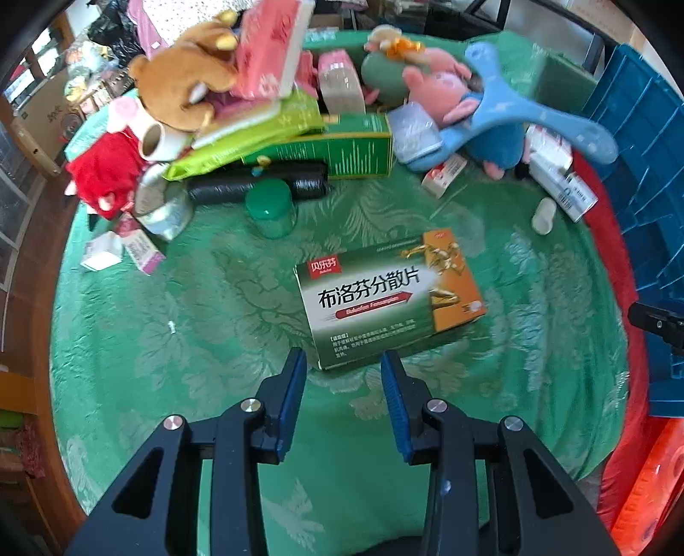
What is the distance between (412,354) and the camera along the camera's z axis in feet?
0.670

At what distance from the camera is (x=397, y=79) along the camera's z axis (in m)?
0.301

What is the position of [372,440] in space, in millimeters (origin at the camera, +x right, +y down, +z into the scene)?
(25, 122, 182)

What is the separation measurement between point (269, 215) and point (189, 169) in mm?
108

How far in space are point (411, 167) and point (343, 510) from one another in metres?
0.349

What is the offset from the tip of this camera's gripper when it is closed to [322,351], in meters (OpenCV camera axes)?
(-0.012, 0.012, 0.058)

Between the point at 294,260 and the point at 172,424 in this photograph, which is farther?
the point at 294,260

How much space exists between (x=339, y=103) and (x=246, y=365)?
336 mm

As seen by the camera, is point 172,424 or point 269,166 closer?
point 172,424

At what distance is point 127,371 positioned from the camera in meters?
0.200

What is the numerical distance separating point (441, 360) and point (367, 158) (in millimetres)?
206

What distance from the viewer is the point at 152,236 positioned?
24.2 cm

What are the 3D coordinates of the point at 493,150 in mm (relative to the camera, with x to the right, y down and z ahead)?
(195, -174, 258)

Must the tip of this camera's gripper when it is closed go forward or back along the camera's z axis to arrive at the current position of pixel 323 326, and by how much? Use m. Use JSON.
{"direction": "forward", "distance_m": 0.062}

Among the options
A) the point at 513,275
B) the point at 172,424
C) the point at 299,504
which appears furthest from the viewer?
the point at 513,275

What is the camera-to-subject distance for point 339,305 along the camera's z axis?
0.198m

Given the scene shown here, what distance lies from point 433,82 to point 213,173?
31.0cm

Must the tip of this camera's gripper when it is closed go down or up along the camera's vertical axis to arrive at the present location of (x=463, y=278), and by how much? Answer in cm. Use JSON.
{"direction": "up", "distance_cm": 4.2}

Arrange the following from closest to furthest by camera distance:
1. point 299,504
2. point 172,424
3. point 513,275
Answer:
point 172,424, point 299,504, point 513,275

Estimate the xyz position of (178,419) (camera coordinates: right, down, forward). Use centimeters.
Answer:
(-5.1, 4.2, 6.4)

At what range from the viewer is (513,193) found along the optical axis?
26.7 centimetres

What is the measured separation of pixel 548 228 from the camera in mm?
237

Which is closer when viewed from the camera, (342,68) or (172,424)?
(172,424)

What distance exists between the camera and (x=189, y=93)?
0.182 m

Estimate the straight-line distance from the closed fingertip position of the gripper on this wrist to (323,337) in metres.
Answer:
0.061

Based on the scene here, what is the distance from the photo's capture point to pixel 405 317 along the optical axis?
0.196m

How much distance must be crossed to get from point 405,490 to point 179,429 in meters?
0.193
